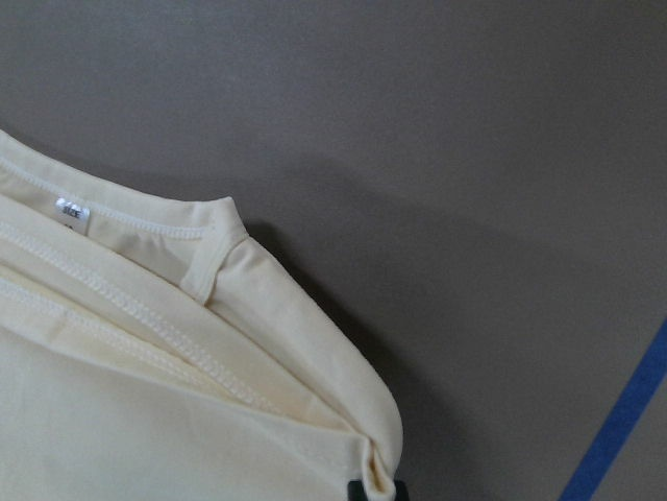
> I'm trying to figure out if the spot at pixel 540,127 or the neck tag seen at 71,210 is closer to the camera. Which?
the spot at pixel 540,127
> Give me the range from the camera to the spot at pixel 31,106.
232 mm
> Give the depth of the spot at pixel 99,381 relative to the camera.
216 mm
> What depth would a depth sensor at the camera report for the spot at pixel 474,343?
197 mm
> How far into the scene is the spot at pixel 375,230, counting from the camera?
202 mm
